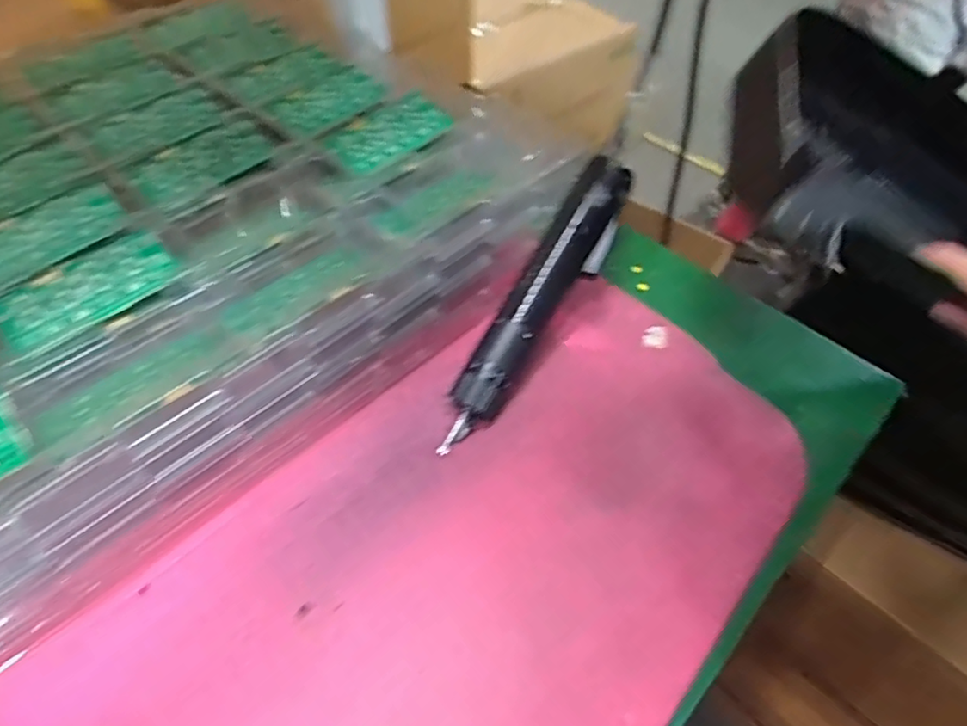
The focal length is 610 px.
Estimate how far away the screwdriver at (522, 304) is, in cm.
40.3
